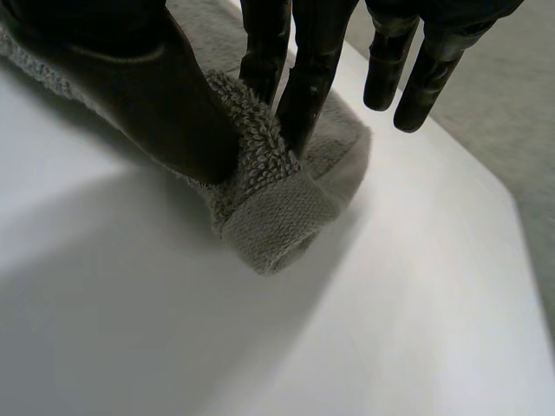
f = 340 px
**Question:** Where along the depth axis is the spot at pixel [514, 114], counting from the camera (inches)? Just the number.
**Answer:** 20.8

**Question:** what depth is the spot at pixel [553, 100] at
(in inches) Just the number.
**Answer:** 19.7

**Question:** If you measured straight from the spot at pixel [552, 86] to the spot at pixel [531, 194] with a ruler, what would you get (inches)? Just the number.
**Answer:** 6.6

